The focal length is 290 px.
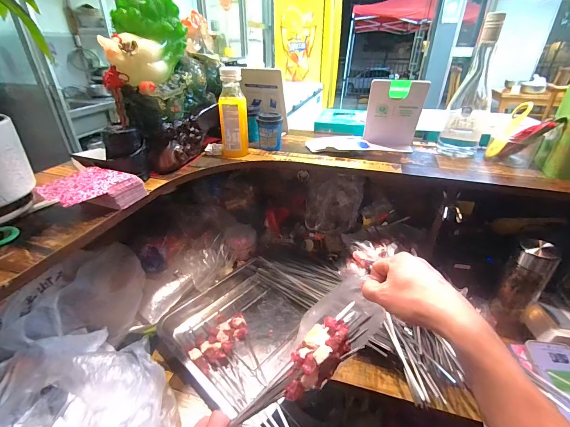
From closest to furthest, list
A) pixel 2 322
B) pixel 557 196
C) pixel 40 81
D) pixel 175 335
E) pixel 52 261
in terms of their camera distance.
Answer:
pixel 52 261, pixel 2 322, pixel 175 335, pixel 557 196, pixel 40 81

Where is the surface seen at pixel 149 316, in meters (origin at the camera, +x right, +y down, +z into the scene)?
(-0.279, 0.213, 0.602)

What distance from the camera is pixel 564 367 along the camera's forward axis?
0.509 m

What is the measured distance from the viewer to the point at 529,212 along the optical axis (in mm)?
707

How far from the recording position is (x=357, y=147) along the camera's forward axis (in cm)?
65.6

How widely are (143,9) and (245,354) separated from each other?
63.4cm

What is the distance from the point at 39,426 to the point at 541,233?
101.5cm

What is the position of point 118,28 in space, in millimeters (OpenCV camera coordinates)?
(-284, -317, 501)

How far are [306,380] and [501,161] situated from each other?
1.972ft

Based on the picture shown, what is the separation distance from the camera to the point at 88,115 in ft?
7.659

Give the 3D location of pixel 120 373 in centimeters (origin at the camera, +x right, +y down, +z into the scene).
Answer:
(-22.9, 22.3, 40.8)

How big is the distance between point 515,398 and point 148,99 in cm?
62.9

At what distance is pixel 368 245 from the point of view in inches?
25.18

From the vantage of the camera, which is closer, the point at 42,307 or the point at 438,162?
the point at 42,307

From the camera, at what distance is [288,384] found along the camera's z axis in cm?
37.5

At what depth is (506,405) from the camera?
0.244 m

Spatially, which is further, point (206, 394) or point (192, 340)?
point (192, 340)

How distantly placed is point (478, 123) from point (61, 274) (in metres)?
0.900

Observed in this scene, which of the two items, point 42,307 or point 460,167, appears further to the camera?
point 460,167

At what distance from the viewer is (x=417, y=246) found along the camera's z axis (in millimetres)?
661

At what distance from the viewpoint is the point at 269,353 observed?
1.831 ft

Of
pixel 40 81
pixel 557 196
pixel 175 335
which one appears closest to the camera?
pixel 175 335

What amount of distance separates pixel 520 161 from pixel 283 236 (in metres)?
0.575
